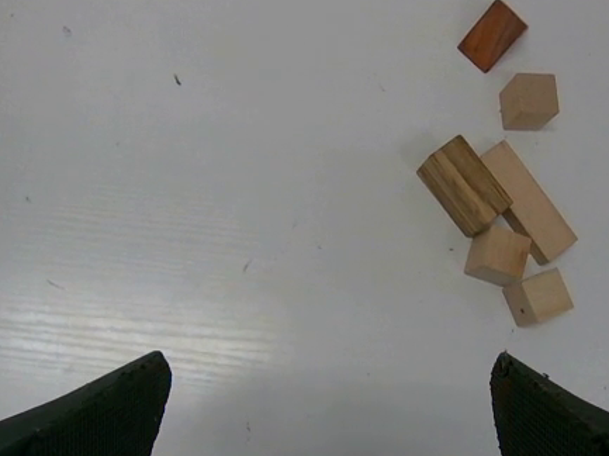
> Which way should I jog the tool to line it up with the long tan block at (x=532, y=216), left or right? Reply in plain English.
In the photo, the long tan block at (x=532, y=216) is found to the right of the gripper.
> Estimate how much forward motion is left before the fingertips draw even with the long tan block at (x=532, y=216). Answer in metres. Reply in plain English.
Along the gripper's pointing direction, the long tan block at (x=532, y=216) lies ahead of the fingertips by 0.211 metres.
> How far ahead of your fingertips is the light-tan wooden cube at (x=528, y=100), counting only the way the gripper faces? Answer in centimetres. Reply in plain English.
Along the tool axis, the light-tan wooden cube at (x=528, y=100) sits beyond the tool tip by 27.1 centimetres.
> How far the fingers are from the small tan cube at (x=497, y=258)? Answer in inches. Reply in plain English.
Distance from the claw tips to the small tan cube at (x=497, y=258) is estimated at 9.5 inches.
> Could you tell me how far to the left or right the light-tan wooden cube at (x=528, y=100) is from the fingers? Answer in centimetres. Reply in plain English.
Taken left-right from the claw, the light-tan wooden cube at (x=528, y=100) is located 12.9 centimetres right.
